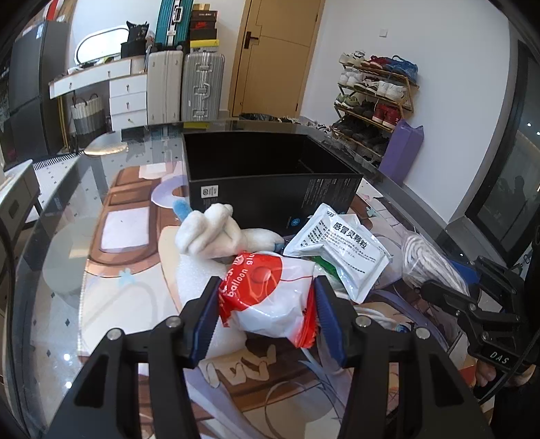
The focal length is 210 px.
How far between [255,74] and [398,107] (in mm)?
1577

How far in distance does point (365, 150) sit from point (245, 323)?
1.763 meters

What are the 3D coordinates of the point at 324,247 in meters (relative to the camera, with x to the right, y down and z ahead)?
(0.040, 0.020, 0.151)

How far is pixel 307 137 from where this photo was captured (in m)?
0.282

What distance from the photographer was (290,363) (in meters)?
0.123

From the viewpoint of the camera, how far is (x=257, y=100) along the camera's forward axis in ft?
7.209

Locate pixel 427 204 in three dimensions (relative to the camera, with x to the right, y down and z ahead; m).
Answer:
(1.184, -0.123, 1.270)

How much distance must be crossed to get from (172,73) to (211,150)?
1683 millimetres

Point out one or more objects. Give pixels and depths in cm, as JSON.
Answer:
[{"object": "open black box", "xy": [271, 189], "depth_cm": 16.4}, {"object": "white medicine sachet", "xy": [339, 252], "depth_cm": 15.4}, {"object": "white plush toy", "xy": [215, 231], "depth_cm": 13.2}, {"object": "red-and-white balloon glue bag", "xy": [271, 300], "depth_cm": 10.2}]

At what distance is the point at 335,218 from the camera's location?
0.574 ft

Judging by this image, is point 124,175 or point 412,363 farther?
point 124,175

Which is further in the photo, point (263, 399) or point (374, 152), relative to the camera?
point (374, 152)

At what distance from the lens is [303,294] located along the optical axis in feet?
0.344

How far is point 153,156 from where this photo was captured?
1.070 feet

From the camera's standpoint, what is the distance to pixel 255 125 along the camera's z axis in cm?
57.4

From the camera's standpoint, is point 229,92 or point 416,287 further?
point 229,92

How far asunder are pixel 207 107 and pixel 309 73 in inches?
56.35

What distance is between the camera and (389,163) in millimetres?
1281
